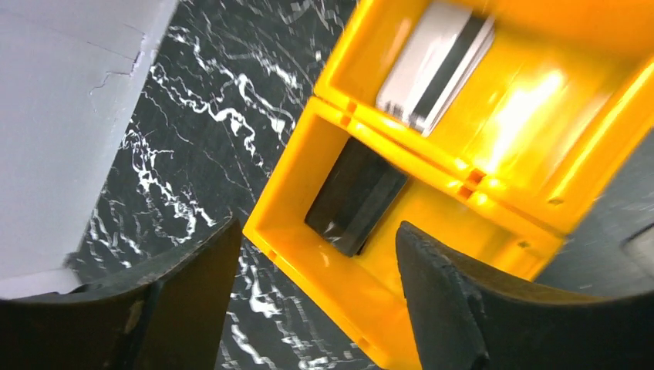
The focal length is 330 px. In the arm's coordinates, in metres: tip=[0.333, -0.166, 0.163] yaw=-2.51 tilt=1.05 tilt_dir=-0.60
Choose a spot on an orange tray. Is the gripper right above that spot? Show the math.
Orange tray: at (340, 286)
Going straight down, the gripper lands at: (405, 222)
Gap right in the picture ≈ -0.036 m
Gap up in the picture ≈ -0.047 m
Picture right, in the arm's axes = (cos(yaw), sin(yaw)) = (cos(-2.51), sin(-2.51)) = (-0.807, -0.590)
Picture up, in the arm's axes = (-sin(yaw), cos(yaw)) = (0.590, -0.807)
Move = gap right · picture right + gap up · picture up = -0.036 · (-0.807, -0.590) + (-0.047) · (0.590, -0.807) = (0.001, 0.059) m
Goal = tip + move = (0.333, -0.166) + (0.001, 0.059) = (0.334, -0.107) m
Length of the move = √(0.001² + 0.059²) = 0.059 m
Lined up (within 0.02 m)? 0.059 ≥ 0.02, so no
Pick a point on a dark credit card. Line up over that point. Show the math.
Dark credit card: at (357, 196)
Going straight down, the gripper lands at: (405, 222)
Gap right in the picture ≈ -0.037 m
Gap up in the picture ≈ 0.021 m
Picture right, in the arm's axes = (cos(yaw), sin(yaw)) = (cos(-2.51), sin(-2.51)) = (-0.807, -0.590)
Picture up, in the arm's axes = (-sin(yaw), cos(yaw)) = (0.590, -0.807)
Move = gap right · picture right + gap up · picture up = -0.037 · (-0.807, -0.590) + 0.021 · (0.590, -0.807) = (0.042, 0.005) m
Goal = tip + move = (0.333, -0.166) + (0.042, 0.005) = (0.375, -0.161) m
Length of the move = √(0.042² + 0.005²) = 0.042 m
Lined up already (within 0.02 m)? 0.042 ≥ 0.02, so no
